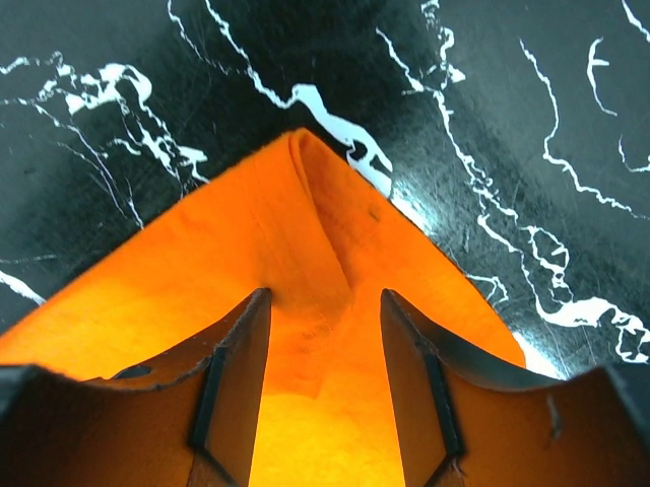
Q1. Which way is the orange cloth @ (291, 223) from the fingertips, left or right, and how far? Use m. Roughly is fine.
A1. 0.01 m to the left, approximately.

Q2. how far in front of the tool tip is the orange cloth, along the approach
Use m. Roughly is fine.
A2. Estimated 0.02 m.

